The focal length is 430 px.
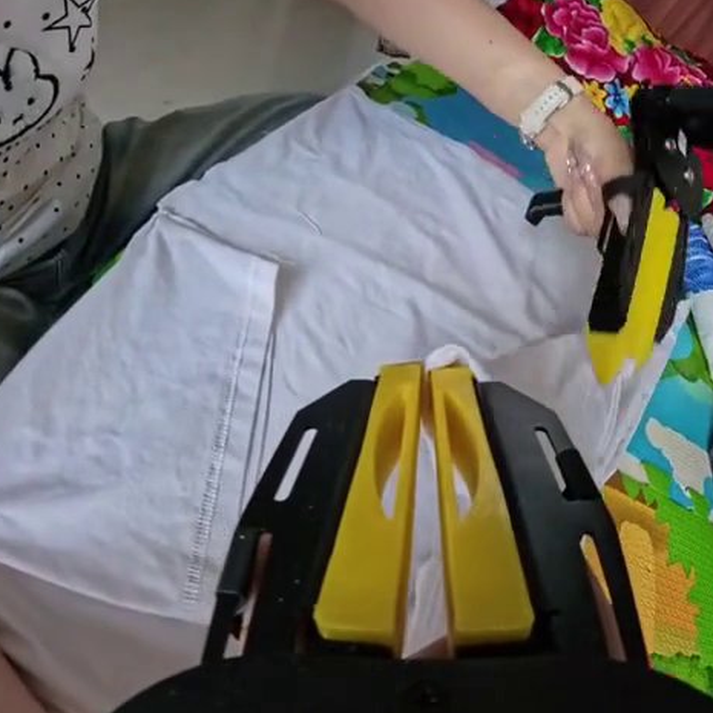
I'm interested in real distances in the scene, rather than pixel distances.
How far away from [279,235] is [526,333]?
28.5 cm

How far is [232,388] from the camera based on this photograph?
31.5 centimetres

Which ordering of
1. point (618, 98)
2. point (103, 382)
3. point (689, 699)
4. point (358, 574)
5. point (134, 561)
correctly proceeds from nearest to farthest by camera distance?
1. point (689, 699)
2. point (358, 574)
3. point (134, 561)
4. point (103, 382)
5. point (618, 98)

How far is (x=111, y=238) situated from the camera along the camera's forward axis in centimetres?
72.1

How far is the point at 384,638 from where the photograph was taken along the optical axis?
0.188ft

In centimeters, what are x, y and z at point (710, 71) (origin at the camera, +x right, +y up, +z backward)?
(104.1, 90.8, -86.4)

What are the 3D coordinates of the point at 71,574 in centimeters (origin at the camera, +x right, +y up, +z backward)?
(-17.8, -12.7, -21.5)

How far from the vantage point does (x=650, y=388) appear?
482 millimetres

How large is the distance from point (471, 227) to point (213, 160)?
484 mm

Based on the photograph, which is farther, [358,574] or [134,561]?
[134,561]

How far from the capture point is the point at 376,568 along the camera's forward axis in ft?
0.218

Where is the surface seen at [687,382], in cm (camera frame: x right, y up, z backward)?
(52.6, -3.9, -56.0)

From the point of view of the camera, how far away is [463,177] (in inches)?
24.09

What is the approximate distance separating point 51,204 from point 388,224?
521 mm

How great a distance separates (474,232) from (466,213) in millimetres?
37

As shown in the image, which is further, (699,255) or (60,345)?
(699,255)

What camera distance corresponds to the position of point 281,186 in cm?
47.9

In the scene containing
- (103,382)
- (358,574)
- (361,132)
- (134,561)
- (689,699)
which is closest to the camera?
(689,699)

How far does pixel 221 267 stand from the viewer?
0.372 metres

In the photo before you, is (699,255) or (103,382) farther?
(699,255)

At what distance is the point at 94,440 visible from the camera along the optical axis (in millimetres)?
264

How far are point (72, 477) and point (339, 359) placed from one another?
0.218 metres

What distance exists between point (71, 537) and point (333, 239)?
352 mm
